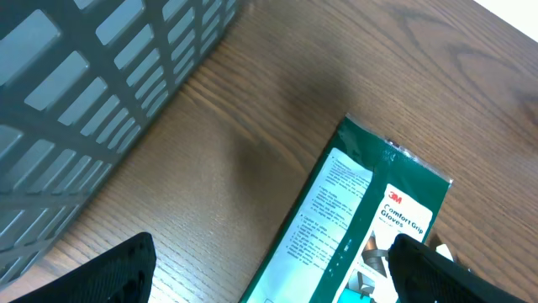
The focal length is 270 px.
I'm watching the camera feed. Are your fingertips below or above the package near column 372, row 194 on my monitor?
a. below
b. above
a
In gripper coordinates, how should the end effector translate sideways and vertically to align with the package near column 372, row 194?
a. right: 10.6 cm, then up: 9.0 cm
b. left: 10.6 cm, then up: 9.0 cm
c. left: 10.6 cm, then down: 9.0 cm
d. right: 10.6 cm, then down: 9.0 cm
d
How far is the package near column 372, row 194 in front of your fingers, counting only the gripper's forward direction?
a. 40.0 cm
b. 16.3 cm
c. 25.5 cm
b
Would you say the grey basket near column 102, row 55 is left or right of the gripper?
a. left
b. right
a
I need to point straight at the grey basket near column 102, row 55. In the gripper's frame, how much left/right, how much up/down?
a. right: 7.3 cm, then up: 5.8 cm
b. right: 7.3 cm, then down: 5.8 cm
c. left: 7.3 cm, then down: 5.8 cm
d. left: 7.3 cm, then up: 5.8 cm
d
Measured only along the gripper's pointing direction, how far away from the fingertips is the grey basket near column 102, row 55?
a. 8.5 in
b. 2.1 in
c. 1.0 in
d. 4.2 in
b
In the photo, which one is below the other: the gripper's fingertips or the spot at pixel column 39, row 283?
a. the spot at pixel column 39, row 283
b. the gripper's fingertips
a
